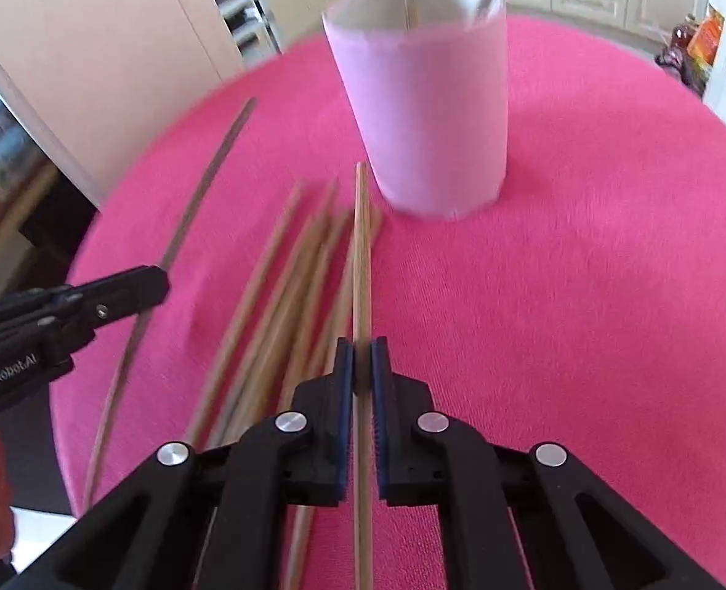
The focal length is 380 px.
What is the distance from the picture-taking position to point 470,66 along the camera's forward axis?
12.6cm

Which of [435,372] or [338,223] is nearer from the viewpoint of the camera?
[435,372]

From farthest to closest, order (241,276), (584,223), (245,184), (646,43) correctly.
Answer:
(646,43)
(245,184)
(241,276)
(584,223)

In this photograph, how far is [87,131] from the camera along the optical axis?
0.303m

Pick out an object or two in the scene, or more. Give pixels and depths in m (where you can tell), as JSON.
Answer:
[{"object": "pink cup", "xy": [427, 121], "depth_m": 0.146}, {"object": "light wooden chopstick", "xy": [361, 256]}]

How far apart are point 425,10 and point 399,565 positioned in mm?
240

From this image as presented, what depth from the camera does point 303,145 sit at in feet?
0.827

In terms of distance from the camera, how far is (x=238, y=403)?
177 millimetres

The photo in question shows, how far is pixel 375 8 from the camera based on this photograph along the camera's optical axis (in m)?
0.143

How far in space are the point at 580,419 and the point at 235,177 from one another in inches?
10.10

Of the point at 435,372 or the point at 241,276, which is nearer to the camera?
the point at 435,372

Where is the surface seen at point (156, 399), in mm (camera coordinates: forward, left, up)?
(188, 116, -62)

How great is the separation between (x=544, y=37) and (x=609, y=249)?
221mm

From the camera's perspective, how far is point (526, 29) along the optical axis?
0.260 meters

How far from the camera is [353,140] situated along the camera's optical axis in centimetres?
24.2

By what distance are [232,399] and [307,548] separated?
0.082 metres

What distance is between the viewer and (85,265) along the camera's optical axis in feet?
0.820

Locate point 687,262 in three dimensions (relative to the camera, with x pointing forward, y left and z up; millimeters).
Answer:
(147, -172, 12)
